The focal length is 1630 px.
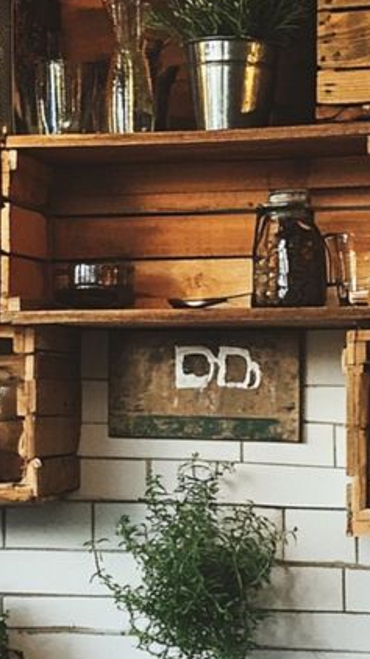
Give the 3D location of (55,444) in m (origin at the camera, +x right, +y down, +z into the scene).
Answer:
(-0.24, 0.21, 3.01)

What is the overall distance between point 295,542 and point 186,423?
0.30 meters

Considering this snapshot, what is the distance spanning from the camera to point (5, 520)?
3187 millimetres

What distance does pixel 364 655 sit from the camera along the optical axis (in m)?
3.01

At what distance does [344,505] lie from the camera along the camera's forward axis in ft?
9.93

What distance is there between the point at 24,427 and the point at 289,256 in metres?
0.57

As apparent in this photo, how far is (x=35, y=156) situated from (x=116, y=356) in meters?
0.43

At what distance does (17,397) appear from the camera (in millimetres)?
3017

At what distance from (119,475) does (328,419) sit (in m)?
0.42

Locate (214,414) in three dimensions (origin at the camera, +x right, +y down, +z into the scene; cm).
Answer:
(6, 16, 308)

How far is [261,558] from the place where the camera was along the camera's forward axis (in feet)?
9.66

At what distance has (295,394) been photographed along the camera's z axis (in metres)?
3.04

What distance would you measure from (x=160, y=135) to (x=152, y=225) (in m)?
0.32

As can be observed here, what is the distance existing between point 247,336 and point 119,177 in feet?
1.29

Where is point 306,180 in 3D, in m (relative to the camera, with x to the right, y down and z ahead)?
(0.22, -0.27, 3.00)

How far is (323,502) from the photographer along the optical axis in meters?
3.04

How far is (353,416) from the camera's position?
2701 mm

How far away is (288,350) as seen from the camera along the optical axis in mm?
3048
